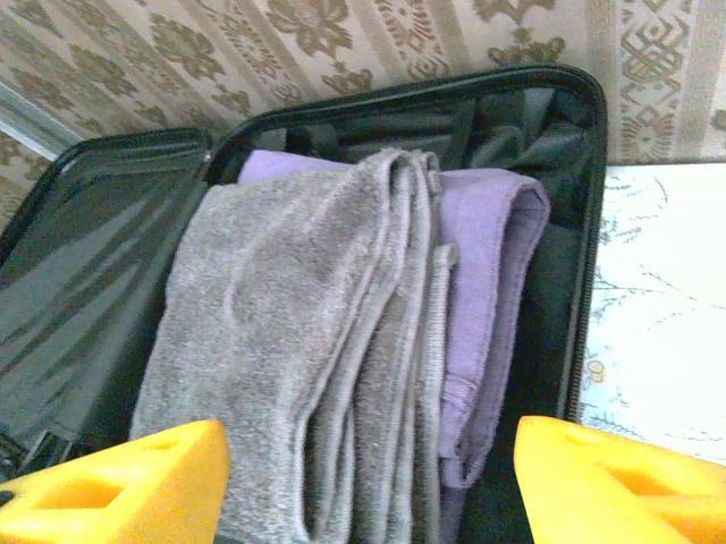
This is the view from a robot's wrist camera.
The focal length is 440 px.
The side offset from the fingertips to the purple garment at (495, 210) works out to 6.4 cm to the right.
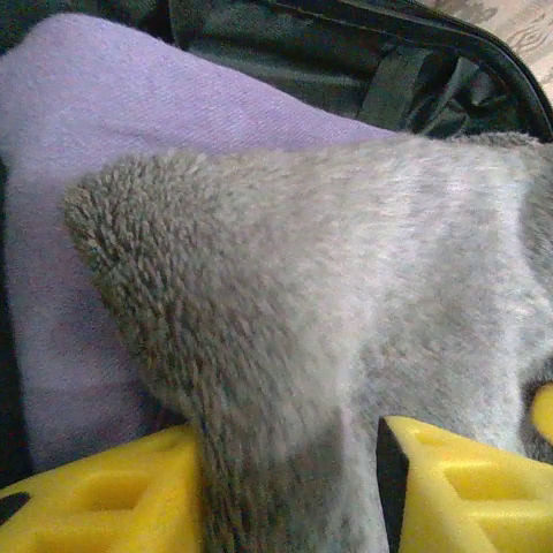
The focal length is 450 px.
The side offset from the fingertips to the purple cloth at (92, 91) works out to 5.5 cm to the left.
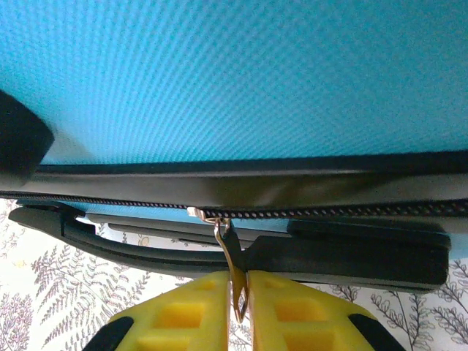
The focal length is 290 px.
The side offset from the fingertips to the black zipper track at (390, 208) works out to 3.5 cm to the right.
